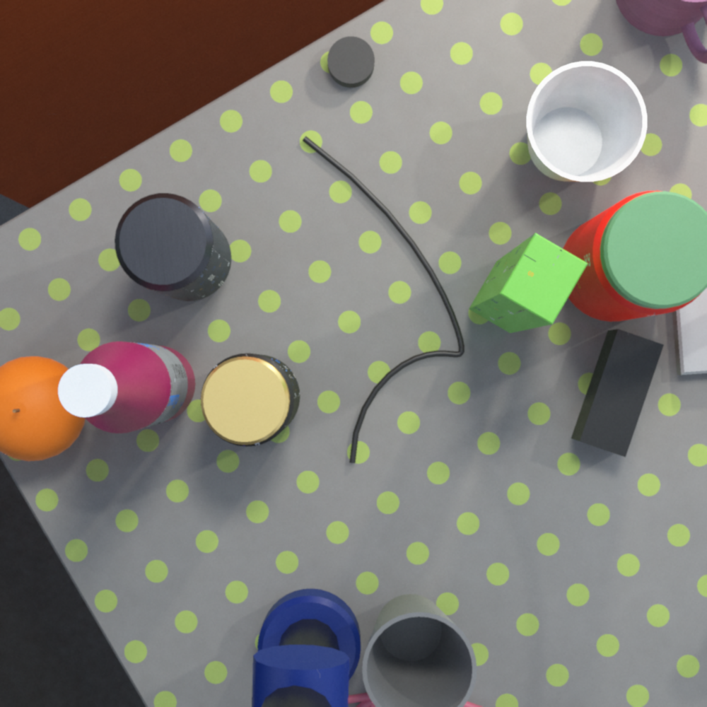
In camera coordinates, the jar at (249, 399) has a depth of 74 cm.
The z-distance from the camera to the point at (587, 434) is 82 cm.
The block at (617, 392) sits 82 cm from the camera.
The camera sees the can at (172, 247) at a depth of 74 cm.
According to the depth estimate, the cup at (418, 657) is 85 cm from the camera.
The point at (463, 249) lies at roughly 86 cm from the camera.
